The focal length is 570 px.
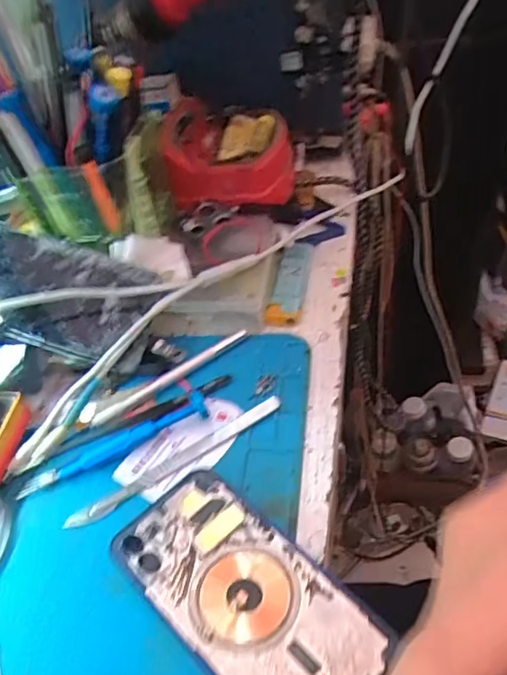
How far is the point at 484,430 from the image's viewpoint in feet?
3.90

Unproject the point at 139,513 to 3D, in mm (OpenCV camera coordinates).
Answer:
(-61, 94, 295)

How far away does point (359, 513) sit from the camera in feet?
3.85

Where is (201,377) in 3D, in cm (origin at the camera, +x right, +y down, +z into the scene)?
(-3.3, 2.6, 36.4)

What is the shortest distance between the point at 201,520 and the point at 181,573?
2.9 centimetres

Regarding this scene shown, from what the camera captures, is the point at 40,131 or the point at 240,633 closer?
the point at 240,633

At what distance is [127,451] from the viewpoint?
323 mm

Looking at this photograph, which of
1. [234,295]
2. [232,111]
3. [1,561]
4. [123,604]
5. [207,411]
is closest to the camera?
[123,604]

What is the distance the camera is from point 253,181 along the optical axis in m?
0.45

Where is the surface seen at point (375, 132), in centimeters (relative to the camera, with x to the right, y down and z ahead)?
(10.8, -17.7, 53.6)

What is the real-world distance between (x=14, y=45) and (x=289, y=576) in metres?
0.32

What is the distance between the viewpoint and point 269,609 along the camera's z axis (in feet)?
0.80

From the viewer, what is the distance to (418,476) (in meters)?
1.05

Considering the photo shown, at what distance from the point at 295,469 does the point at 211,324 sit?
0.416 ft

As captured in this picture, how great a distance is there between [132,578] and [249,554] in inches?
2.30

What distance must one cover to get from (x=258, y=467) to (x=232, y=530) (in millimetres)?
44

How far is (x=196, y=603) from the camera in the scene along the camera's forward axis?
9.95 inches

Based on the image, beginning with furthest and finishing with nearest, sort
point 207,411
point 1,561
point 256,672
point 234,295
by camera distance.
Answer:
point 234,295 → point 207,411 → point 1,561 → point 256,672

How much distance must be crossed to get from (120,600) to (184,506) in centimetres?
5.6

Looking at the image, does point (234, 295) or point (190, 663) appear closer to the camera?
point (190, 663)

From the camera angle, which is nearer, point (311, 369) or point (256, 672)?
point (256, 672)

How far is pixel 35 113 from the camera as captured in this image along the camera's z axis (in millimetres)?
348

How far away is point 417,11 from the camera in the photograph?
2.172 ft
